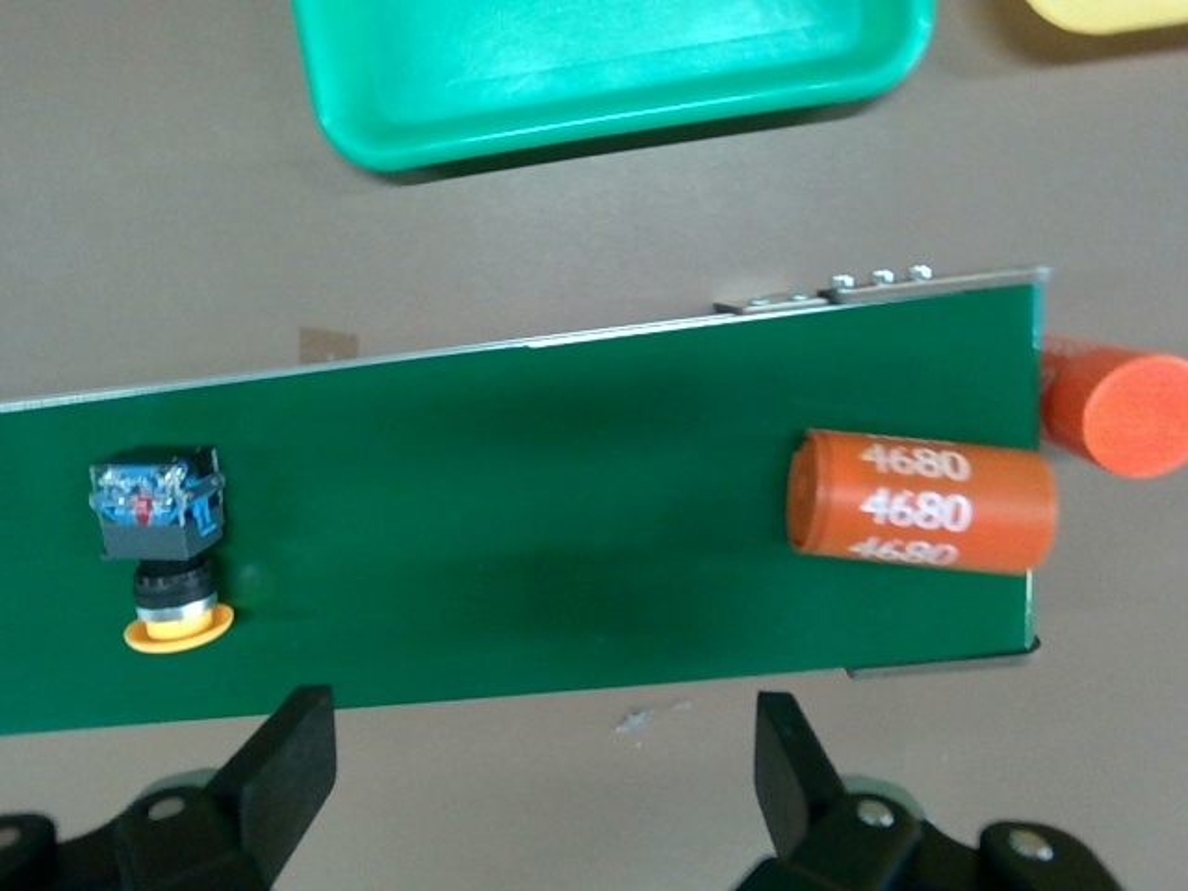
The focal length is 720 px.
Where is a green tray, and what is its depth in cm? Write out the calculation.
Position in the image: (418, 82)
Endpoints: (310, 85), (891, 85)
Apparent size = 891 − 310 = 581 px
Real size ≈ 23.8 cm
Distance = focal length × real size ÷ apparent size = 720 × 23.8 ÷ 581 = 29.5 cm
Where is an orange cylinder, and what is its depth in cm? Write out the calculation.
Position in the image: (884, 500)
Endpoints: (789, 490), (1055, 515)
Apparent size = √((1055 − 789)² + (515 − 490)²) = 267 px
Real size ≈ 9.6 cm
Distance = focal length × real size ÷ apparent size = 720 × 9.6 ÷ 267 = 25.9 cm
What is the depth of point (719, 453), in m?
0.280
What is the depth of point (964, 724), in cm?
37.9
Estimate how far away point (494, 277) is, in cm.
33.6
